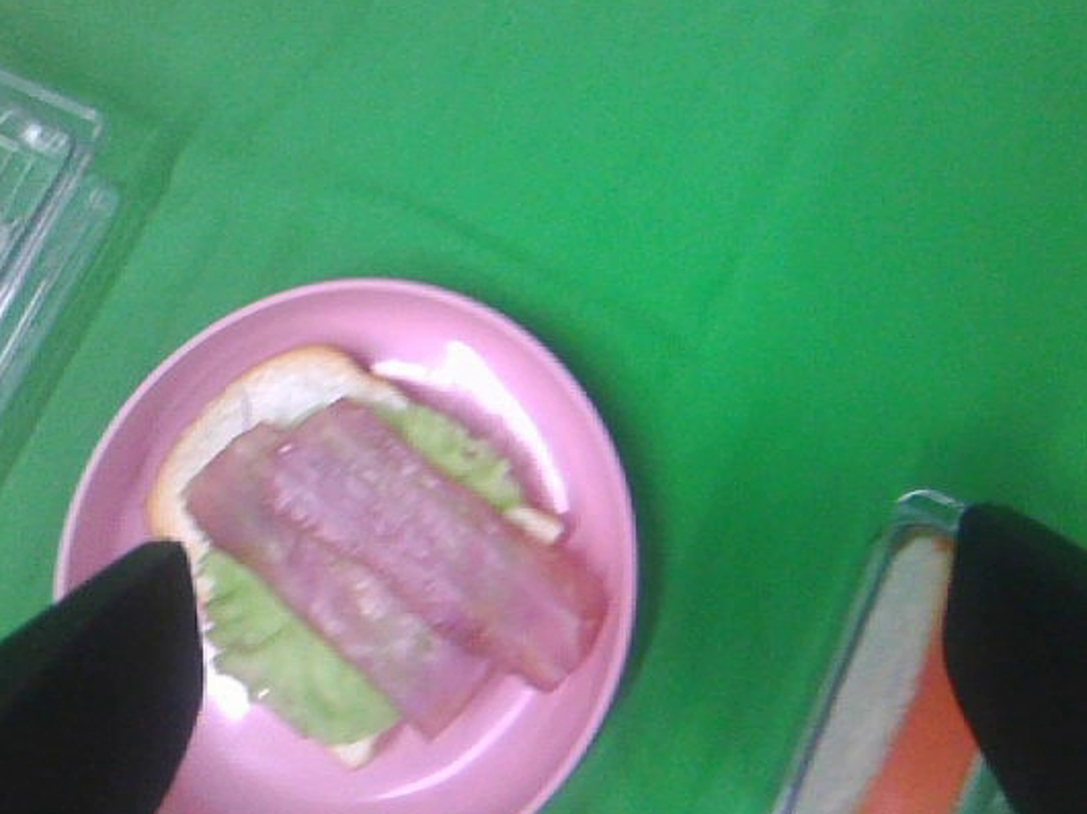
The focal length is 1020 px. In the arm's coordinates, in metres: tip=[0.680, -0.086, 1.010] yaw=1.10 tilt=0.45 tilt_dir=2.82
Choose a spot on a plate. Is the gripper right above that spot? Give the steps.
Plate: at (255, 792)
Where the gripper would land: (584, 469)
Gap right in the picture ≈ -0.116 m
Gap up in the picture ≈ -0.115 m
Picture right, in the arm's axes = (cos(yaw), sin(yaw)) = (cos(1.10), sin(1.10)) = (0.454, 0.891)
Picture up, in the arm's axes = (-sin(yaw), cos(yaw)) = (-0.891, 0.454)
Move = gap right * picture right + gap up * picture up = -0.116 * (0.454, 0.891) + (-0.115) * (-0.891, 0.454) = (0.050, -0.156) m
Target = tip + move = (0.680, -0.086) + (0.050, -0.156) = (0.730, -0.242) m
Distance to move = sqrt(0.050^2 + (-0.156)^2) = 0.164 m
Lined up (within 0.02 m)? 0.164 >= 0.02, so no
